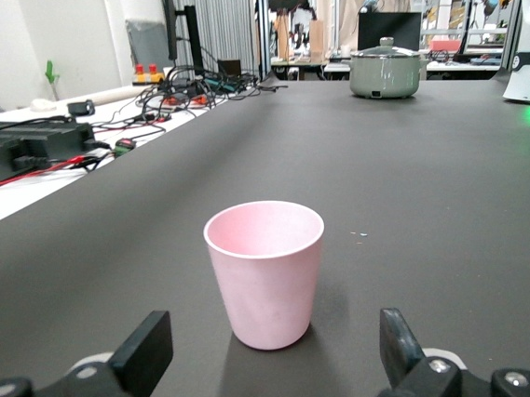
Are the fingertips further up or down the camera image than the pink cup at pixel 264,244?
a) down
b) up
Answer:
a)
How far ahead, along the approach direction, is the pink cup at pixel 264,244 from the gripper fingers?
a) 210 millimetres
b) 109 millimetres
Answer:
b)
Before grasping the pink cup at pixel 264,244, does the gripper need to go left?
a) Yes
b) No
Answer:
a)
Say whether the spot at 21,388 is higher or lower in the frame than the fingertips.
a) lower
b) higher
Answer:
a)
